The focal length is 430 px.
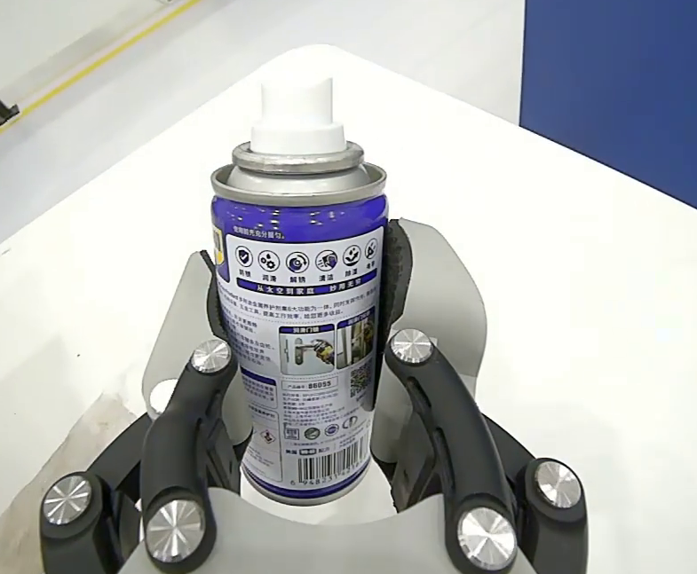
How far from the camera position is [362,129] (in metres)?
0.320

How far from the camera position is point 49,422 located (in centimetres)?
26.0

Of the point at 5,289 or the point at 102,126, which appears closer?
the point at 5,289

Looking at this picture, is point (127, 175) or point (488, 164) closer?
point (488, 164)

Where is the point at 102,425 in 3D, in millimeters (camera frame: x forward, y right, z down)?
(248, -142, 79)

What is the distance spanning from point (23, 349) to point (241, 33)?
2049mm

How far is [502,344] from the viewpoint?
0.209 m

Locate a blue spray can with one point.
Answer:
[295,205]

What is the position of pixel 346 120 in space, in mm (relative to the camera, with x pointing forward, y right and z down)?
(331, -6, -132)

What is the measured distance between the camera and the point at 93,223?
1.153 feet

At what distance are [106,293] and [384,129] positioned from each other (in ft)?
0.763

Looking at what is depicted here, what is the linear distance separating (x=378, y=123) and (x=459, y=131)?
0.064 meters

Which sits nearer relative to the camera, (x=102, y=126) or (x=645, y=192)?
(x=645, y=192)

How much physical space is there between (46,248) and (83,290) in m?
0.078

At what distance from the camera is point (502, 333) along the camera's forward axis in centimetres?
21.1

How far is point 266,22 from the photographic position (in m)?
1.884

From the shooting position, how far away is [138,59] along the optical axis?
81.49 inches

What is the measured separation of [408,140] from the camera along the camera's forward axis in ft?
0.982
